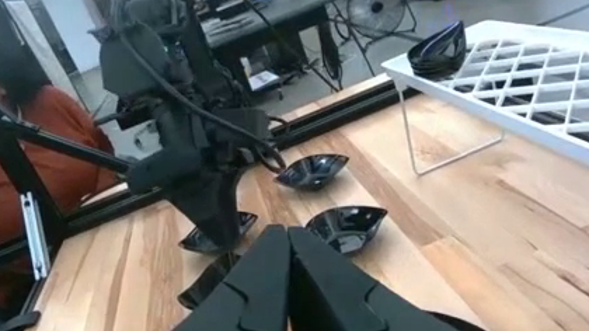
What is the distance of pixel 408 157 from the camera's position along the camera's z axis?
0.643 metres

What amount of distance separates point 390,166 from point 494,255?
0.223 m

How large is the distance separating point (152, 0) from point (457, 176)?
40.2 cm

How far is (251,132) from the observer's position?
1.506 feet

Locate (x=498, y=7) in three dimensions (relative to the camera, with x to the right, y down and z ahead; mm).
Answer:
(1476, -1155, 3488)

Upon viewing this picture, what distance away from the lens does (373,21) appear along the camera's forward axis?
366.1cm

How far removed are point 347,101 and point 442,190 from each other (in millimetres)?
360

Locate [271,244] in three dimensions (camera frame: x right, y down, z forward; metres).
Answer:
(-0.005, 0.016, 0.093)

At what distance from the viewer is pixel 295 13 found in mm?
1273

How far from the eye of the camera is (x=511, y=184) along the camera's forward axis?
527 millimetres

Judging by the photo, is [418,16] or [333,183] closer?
[333,183]

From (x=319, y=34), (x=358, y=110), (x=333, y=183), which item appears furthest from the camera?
(x=319, y=34)

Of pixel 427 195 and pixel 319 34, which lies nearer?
pixel 427 195

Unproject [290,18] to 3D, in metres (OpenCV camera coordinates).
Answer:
(-0.013, -0.410, 1.276)

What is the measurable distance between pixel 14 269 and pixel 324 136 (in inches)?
24.55

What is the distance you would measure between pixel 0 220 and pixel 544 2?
11.598ft

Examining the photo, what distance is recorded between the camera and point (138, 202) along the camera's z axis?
31.22 inches

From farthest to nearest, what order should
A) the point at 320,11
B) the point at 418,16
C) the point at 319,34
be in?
the point at 418,16 > the point at 319,34 > the point at 320,11

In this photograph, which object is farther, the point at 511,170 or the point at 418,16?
the point at 418,16

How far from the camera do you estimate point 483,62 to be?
46.7cm

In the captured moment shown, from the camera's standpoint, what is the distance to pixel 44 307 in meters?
0.602

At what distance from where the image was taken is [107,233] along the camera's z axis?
74.9 centimetres

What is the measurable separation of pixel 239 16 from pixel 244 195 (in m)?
0.882
